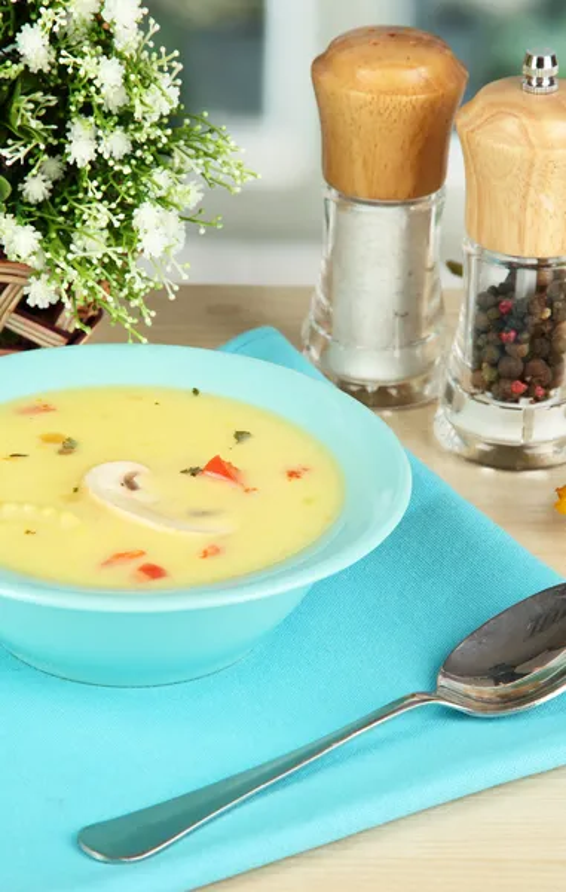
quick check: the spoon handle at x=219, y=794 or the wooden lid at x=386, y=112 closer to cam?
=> spoon handle
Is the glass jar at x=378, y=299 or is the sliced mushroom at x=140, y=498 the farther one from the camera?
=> glass jar
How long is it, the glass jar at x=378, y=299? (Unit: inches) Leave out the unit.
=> 3.0
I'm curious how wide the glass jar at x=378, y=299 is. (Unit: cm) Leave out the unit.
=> 4.7
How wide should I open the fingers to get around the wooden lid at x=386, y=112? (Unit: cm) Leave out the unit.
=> 6.1
